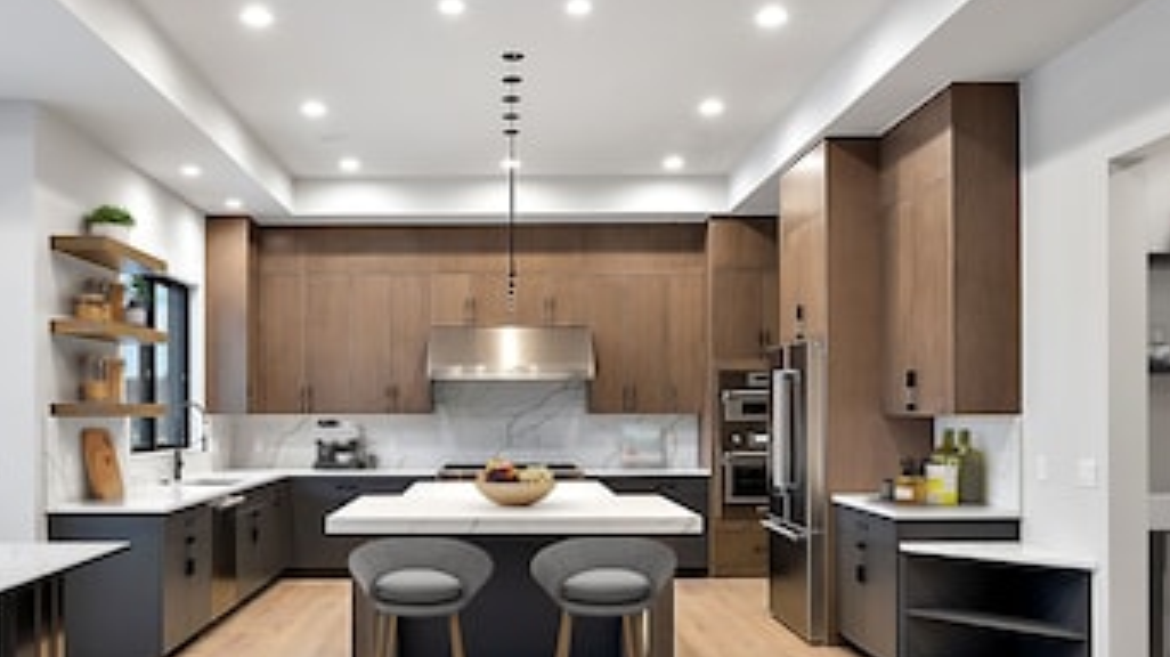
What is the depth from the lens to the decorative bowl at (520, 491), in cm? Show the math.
Edges: (476, 488), (555, 481)
True span parallel to the image plane ≈ 31.8 cm
Apparent span = √((555 − 476)² + (488 − 481)²) = 79 px
Focal length ≈ 1120 px
Distance = focal length × true span ÷ apparent span = 1120 × 31.8 ÷ 79 = 450.8 cm
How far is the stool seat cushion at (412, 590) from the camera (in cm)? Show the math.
Edges: (371, 589), (463, 589)
True span parallel to the image plane ≈ 32.5 cm
Apparent span = 463 − 371 = 92 px
Distance = focal length × true span ÷ apparent span = 1120 × 32.5 ÷ 92 = 395.7 cm
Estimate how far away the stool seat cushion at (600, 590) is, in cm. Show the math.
Edges: (559, 587), (651, 588)
True span parallel to the image plane ≈ 32.4 cm
Apparent span = √((651 − 559)² + (588 − 587)²) = 92 px
Distance = focal length × true span ÷ apparent span = 1120 × 32.4 ÷ 92 = 394.4 cm
